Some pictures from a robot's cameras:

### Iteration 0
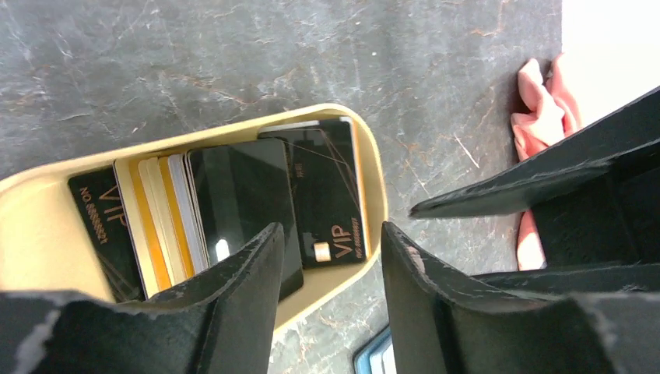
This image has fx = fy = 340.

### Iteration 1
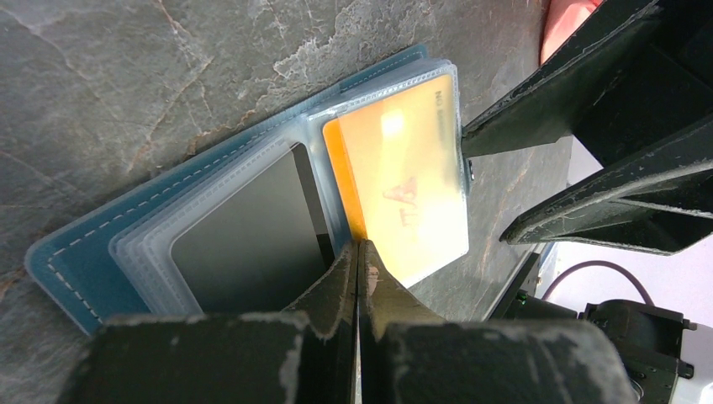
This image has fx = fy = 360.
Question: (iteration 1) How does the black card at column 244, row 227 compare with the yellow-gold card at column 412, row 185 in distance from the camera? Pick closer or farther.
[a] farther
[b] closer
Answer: b

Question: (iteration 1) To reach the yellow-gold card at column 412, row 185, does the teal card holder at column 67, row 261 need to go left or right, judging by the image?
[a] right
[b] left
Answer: a

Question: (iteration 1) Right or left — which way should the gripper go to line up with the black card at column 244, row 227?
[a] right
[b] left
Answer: b

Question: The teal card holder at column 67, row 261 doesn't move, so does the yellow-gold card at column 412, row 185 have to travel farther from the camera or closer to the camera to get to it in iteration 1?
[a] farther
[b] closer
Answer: b

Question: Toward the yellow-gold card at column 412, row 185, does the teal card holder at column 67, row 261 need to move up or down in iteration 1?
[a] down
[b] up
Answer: b

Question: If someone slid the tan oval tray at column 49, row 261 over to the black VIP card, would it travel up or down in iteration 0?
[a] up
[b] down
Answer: a

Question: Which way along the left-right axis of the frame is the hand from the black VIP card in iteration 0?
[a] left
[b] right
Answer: b

